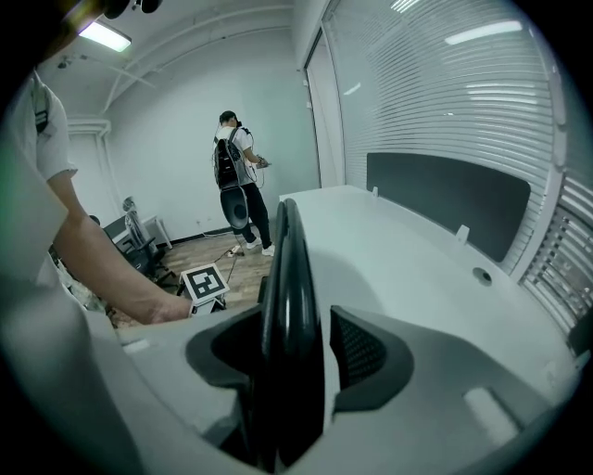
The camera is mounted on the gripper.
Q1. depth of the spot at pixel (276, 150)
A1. The spot at pixel (276, 150) sits about 1.864 m away.

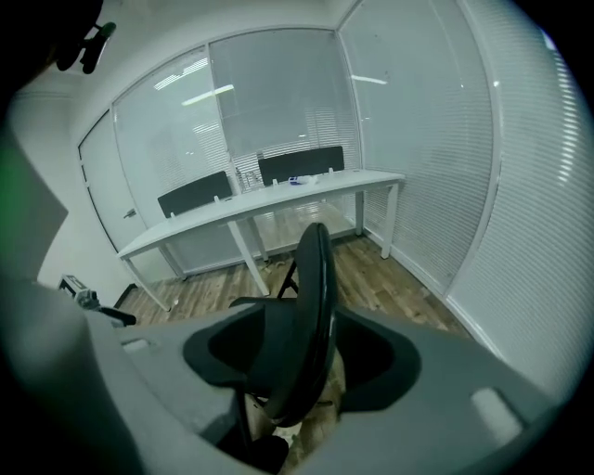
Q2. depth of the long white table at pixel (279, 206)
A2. The long white table at pixel (279, 206) sits about 0.764 m away.

